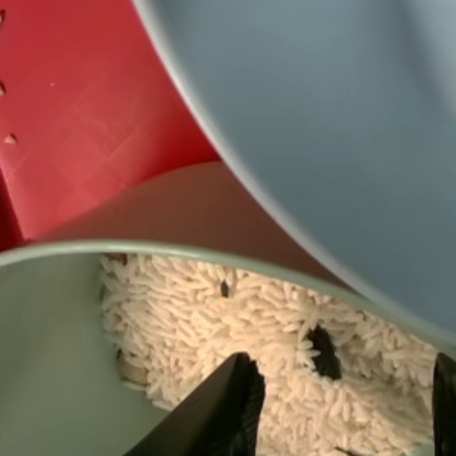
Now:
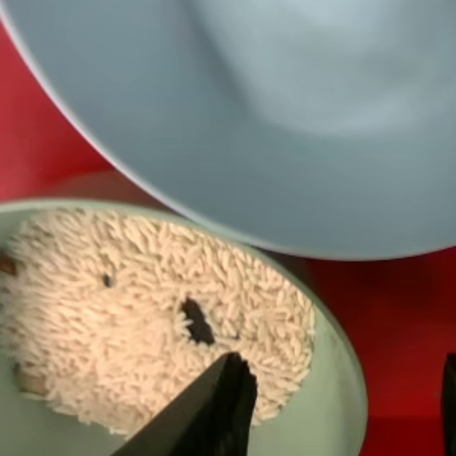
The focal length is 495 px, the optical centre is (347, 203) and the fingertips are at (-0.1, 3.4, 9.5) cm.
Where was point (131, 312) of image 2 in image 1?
[248, 327]
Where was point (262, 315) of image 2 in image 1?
[404, 358]
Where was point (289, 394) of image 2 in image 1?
[416, 445]
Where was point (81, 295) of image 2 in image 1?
[194, 298]
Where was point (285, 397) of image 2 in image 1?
[411, 447]
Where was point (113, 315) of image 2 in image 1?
[227, 326]
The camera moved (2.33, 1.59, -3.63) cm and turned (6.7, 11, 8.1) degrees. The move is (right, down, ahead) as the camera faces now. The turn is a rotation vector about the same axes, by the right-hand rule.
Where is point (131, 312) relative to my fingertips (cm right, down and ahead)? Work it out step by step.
In image 1: (248, 327)
Lens distortion: small
Without the rotation = (248, 327) rotated by (-6.7, -11, -8.1) degrees = (163, 421)
Parallax in y = 421 − 312 = 109 px
Pixels from centre = 421 − 203 = 218 px
Depth = (focal length × move down − pixels from centre × move ahead) ÷ parallax = (495 × 1.59 − 218 × (-3.63)) ÷ 109 = (787.05 − (-791.34)) ÷ 109 = 1578.39 ÷ 109 = 14.5 cm
Right of the camera = (x − centre x) × depth ÷ focal length = (131 − 347) × 14.5 ÷ 495 = -6.3 cm
Down from the camera = (y − centre y) × depth ÷ focal length = (312 − 203) × 14.5 ÷ 495 = 3.2 cm
From the fingertips = (right, down, depth) − fingertips = (-6.3, 3.2, 14.5) − (-0.1, 3.4, 9.5) = (-6.2, -0.2, 5.0) cm
Between the fingers? no
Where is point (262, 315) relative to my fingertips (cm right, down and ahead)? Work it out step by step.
In image 1: (404, 358)
Lens distortion: small
Without the rotation = (404, 358) rotated by (-6.7, -11, -8.1) degrees = (336, 419)
Parallax in y = 419 − 315 = 104 px
Pixels from centre = 419 − 203 = 216 px
Depth = (focal length × move down − pixels from centre × move ahead) ÷ parallax = (495 × 1.59 − 216 × (-3.63)) ÷ 104 = (787.05 − (-784.08)) ÷ 104 = 1571.13 ÷ 104 = 15.1 cm
Right of the camera = (x − centre x) × depth ÷ focal length = (262 − 347) × 15.1 ÷ 495 = -2.6 cm
Down from the camera = (y − centre y) × depth ÷ focal length = (315 − 203) × 15.1 ÷ 495 = 3.4 cm
From the fingertips = (right, down, depth) − fingertips = (-2.6, 3.4, 15.1) − (-0.1, 3.4, 9.5) = (-2.5, 0.0, 5.6) cm
Between the fingers? no
